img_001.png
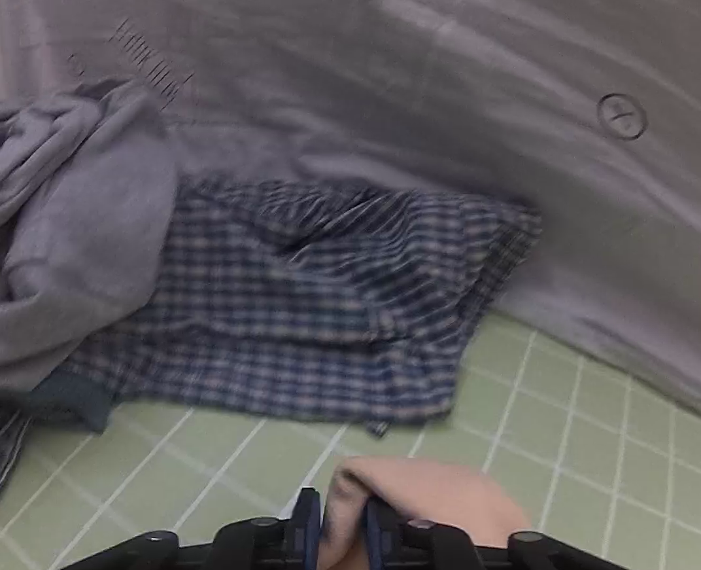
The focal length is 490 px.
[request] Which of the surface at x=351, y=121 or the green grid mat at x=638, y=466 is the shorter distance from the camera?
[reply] the green grid mat at x=638, y=466
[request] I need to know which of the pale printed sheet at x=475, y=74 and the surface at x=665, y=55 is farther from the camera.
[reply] the pale printed sheet at x=475, y=74
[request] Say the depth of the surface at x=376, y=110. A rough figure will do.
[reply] about 34 cm
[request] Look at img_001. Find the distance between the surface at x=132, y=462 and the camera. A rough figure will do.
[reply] about 22 cm
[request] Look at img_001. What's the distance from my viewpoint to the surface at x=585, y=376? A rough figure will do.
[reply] about 30 cm
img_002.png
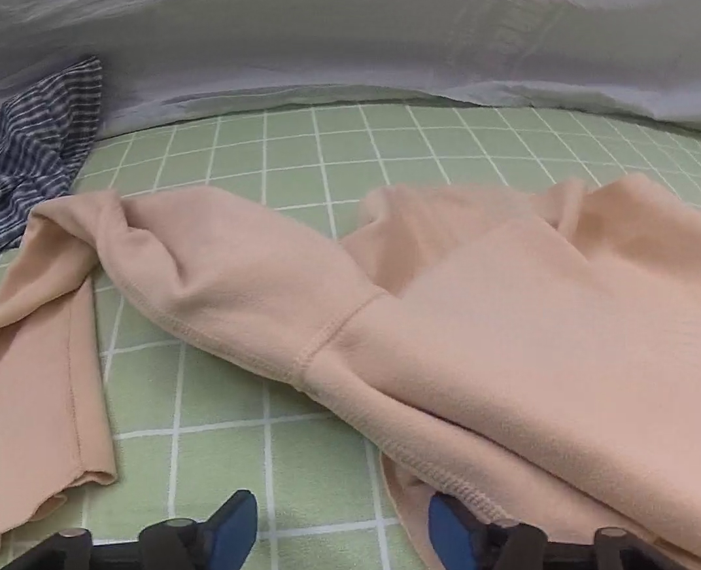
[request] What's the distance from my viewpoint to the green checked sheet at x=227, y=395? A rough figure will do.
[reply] about 20 cm
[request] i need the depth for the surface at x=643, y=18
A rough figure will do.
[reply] about 34 cm
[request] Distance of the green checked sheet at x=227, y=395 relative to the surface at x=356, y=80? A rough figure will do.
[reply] about 30 cm
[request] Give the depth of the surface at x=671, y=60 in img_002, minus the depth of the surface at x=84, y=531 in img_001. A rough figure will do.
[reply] 18 cm
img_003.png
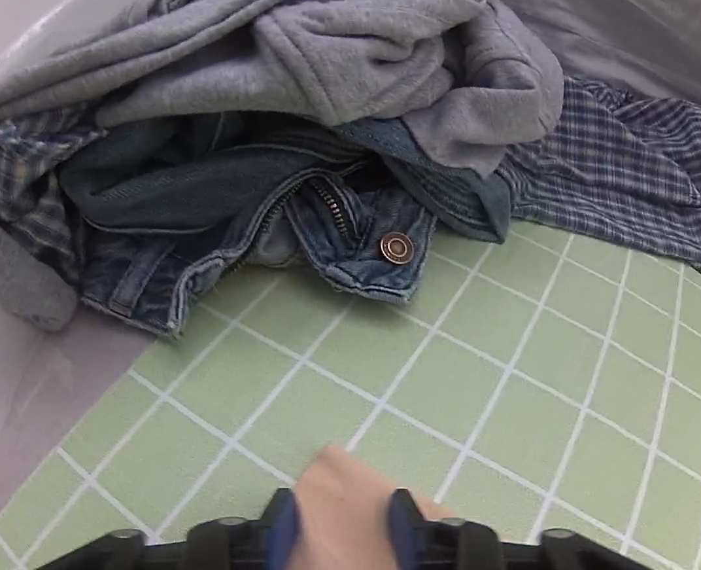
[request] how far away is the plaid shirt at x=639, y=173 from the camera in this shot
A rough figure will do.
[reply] about 29 cm
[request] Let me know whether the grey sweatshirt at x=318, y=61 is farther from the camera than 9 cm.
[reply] yes
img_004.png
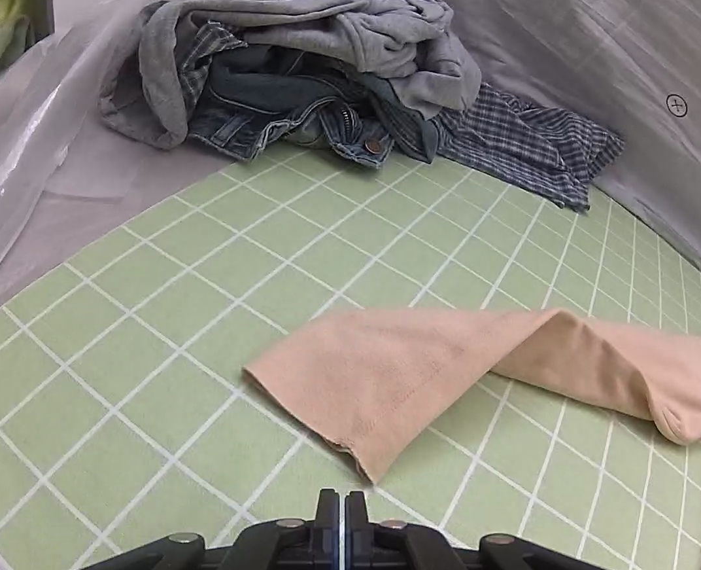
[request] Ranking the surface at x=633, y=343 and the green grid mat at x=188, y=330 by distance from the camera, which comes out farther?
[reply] the surface at x=633, y=343
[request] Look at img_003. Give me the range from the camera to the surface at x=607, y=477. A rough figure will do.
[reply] about 17 cm
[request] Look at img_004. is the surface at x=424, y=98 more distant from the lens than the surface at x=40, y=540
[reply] yes
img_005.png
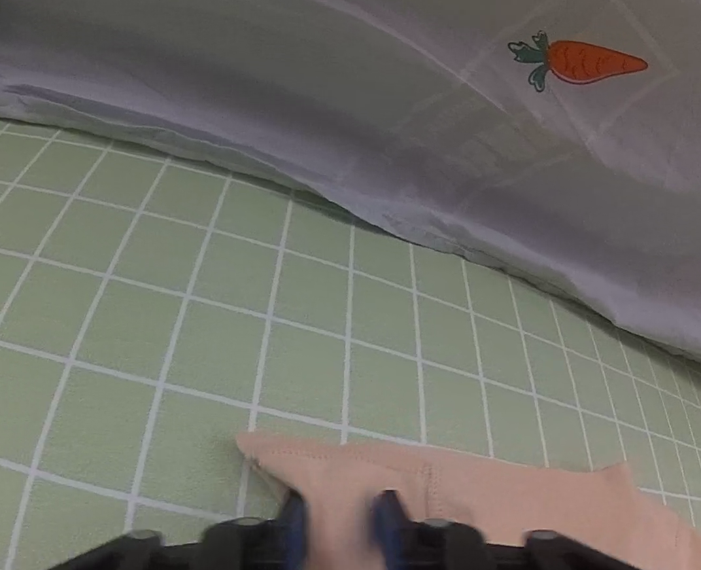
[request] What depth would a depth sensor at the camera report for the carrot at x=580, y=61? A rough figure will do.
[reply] about 22 cm
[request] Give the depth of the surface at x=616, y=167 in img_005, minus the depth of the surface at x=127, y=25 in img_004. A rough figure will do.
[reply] -8 cm
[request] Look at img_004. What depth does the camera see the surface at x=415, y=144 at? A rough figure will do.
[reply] about 46 cm
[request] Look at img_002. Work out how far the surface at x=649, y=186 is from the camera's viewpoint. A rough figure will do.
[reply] about 24 cm
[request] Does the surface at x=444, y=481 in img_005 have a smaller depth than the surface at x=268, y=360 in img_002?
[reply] no
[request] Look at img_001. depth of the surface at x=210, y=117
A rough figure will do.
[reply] about 43 cm
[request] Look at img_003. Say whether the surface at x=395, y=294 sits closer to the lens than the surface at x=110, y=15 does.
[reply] yes
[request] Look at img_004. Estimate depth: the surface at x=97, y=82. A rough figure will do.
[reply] about 35 cm
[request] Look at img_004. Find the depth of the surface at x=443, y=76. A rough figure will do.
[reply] about 40 cm
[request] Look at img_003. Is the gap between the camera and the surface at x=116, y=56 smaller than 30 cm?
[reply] yes
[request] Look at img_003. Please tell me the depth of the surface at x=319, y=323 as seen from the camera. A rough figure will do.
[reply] about 22 cm
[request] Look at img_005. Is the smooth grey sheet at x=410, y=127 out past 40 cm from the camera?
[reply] no
